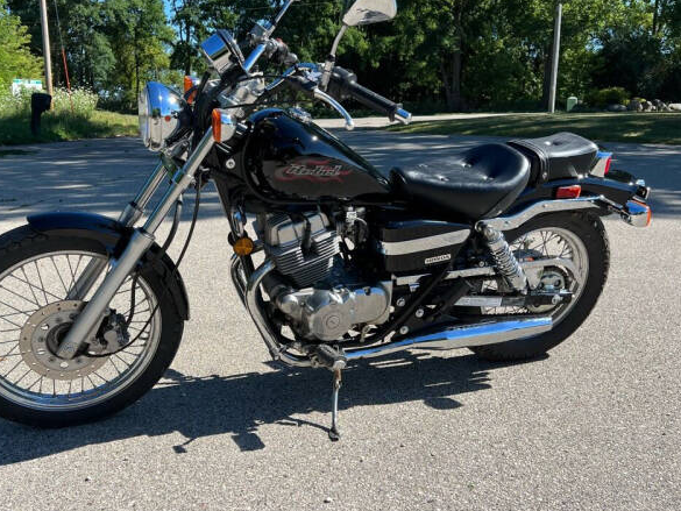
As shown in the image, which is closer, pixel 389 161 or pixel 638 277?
pixel 638 277

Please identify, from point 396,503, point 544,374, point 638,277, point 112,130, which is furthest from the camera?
point 112,130

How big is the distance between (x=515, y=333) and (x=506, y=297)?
17cm

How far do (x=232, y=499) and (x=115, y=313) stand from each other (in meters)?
0.93

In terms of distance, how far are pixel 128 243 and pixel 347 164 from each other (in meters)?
0.94

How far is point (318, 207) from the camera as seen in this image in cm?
282

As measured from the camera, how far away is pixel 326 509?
236cm

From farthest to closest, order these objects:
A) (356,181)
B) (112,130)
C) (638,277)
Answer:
(112,130) → (638,277) → (356,181)

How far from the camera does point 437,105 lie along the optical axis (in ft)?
140

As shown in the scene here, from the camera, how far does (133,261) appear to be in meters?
2.69

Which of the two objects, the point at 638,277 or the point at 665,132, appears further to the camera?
the point at 665,132

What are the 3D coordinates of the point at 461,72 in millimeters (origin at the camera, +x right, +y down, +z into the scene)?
(7488, -11372, 43007)

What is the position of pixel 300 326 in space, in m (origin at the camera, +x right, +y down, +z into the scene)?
(-0.17, 0.29, 2.85)

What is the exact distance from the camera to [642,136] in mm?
15988

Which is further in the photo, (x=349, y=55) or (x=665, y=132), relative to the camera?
(x=349, y=55)

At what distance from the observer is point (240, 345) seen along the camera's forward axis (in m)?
3.75

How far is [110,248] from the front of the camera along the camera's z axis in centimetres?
271

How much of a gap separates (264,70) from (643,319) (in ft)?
9.08

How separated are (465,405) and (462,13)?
1615 inches

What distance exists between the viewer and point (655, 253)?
576 cm

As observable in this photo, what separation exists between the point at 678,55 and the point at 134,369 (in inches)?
1634

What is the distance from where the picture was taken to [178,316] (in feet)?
9.36

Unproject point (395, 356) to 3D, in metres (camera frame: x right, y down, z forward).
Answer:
(0.29, 0.53, 3.68)
